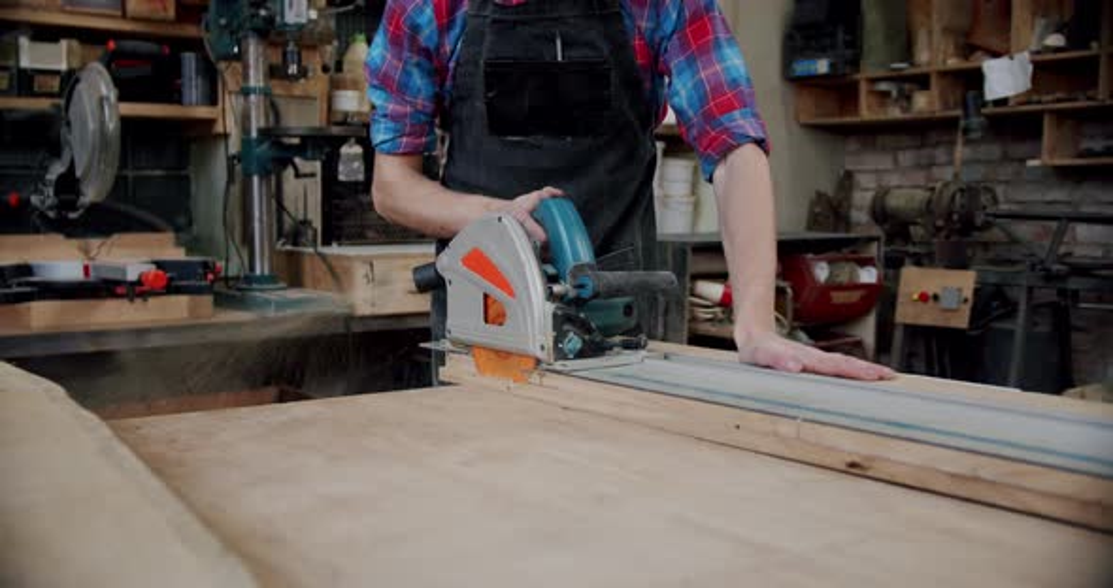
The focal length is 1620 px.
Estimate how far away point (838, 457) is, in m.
1.995
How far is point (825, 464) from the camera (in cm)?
200.2
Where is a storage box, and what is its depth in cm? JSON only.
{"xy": [830, 287], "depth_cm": 427.7}
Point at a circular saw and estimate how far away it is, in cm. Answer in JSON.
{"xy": [83, 146], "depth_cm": 329.7}
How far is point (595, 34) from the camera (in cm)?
258.9
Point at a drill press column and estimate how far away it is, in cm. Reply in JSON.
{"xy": [257, 166], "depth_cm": 363.0}
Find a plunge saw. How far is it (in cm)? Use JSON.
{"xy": [536, 294], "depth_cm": 223.4}
